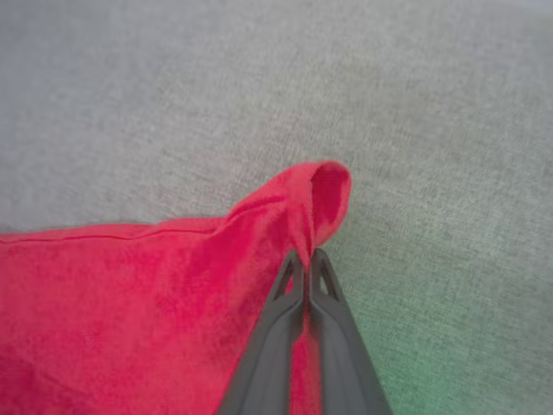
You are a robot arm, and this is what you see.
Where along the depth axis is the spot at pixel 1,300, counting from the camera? around 134 mm
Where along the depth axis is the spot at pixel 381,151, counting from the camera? around 133 mm
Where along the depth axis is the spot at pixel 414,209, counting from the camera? around 125 mm
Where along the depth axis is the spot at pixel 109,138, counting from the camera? around 156 mm
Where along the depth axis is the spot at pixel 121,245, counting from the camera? around 131 mm
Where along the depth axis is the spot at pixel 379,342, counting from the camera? around 116 mm
